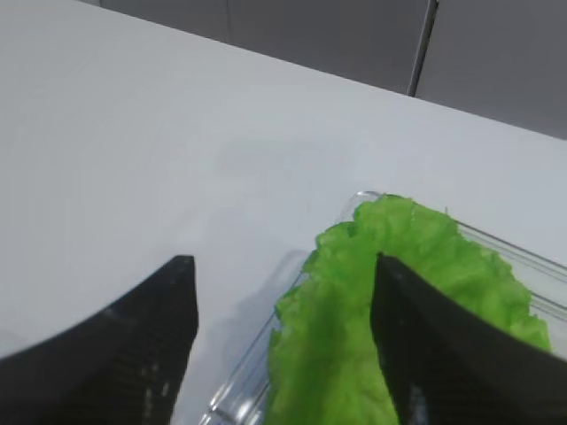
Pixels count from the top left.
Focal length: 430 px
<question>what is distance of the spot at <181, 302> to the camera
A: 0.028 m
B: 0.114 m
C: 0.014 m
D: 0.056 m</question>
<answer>B: 0.114 m</answer>
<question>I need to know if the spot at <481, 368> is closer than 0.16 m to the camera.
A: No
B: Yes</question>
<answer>B: Yes</answer>
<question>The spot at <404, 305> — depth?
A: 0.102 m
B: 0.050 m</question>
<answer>A: 0.102 m</answer>
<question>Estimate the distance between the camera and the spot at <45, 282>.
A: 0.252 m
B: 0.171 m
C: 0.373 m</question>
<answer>A: 0.252 m</answer>
